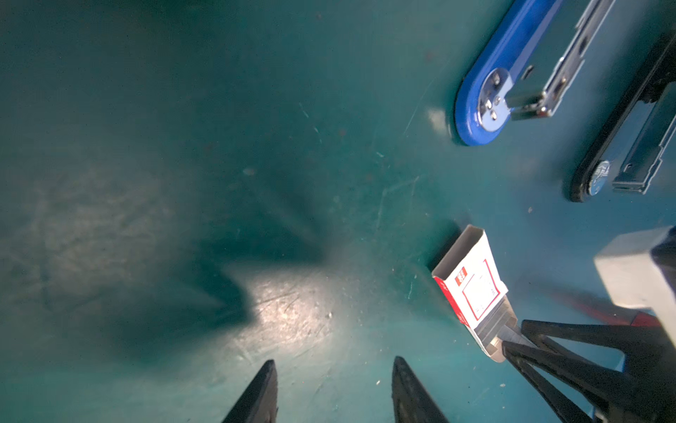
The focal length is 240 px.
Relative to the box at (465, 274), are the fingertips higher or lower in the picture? In the picture, the fingertips appear lower than the box at (465, 274).
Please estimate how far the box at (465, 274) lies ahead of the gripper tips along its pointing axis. That'd be 5cm.
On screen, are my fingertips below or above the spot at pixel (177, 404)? The fingertips appear above the spot at pixel (177, 404) in the shot.
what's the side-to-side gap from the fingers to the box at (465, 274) It's 8cm right.
